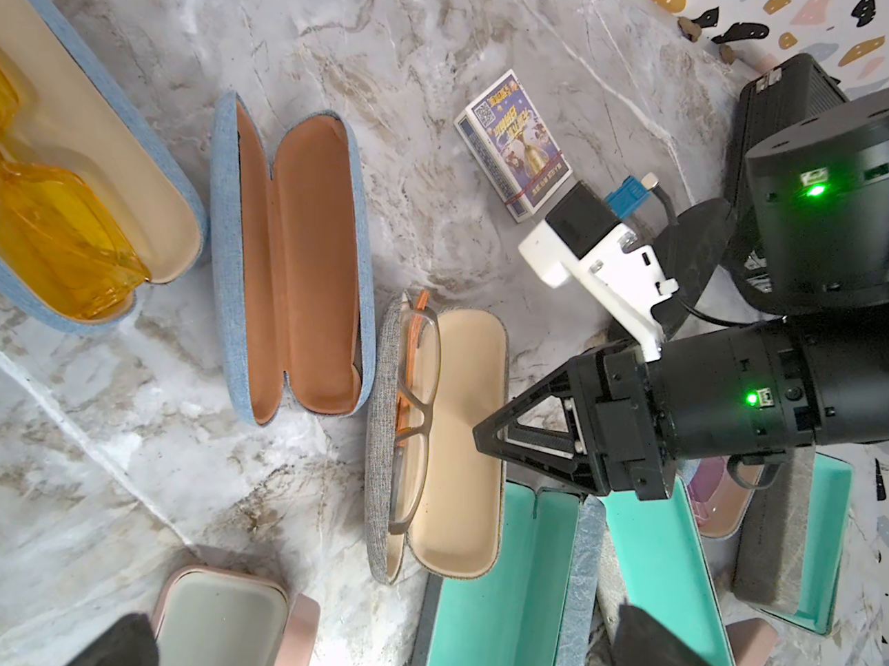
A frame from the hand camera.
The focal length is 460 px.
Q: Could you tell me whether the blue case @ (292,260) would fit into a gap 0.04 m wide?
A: no
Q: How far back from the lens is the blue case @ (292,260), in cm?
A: about 27.1 cm
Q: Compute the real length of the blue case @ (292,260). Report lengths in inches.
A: about 5.8 in
